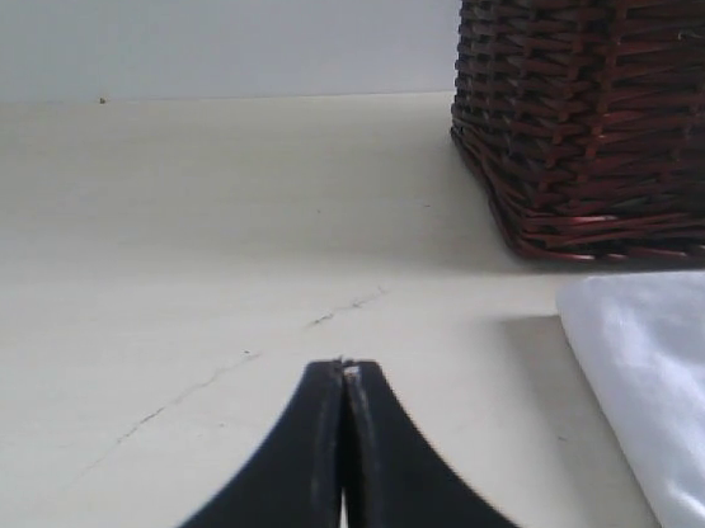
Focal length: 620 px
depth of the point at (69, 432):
32 centimetres
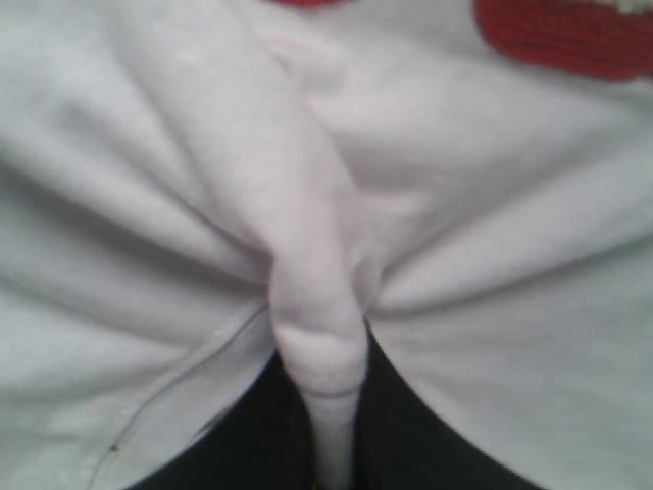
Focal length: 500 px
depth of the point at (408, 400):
8 centimetres
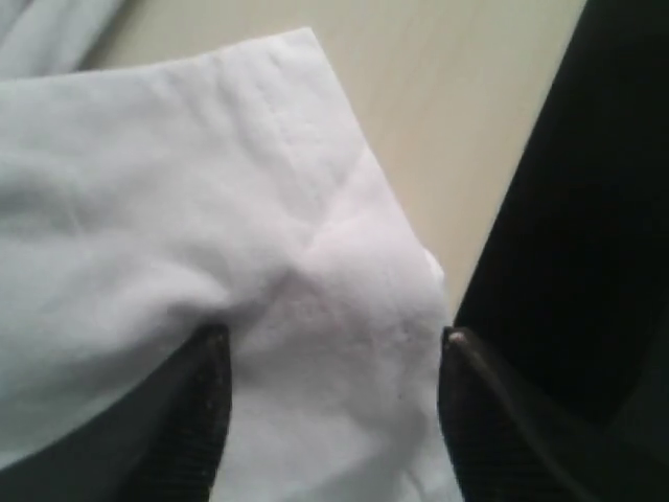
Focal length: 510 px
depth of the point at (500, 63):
14 centimetres
